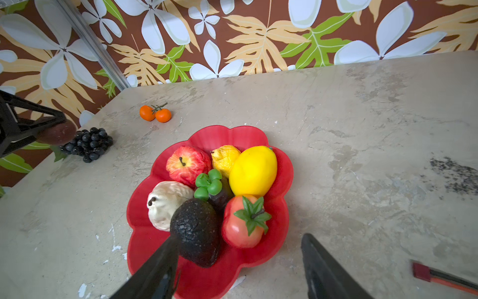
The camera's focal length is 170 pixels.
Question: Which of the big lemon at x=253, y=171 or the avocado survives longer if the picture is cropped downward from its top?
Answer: the avocado

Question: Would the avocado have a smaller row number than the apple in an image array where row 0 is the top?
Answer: no

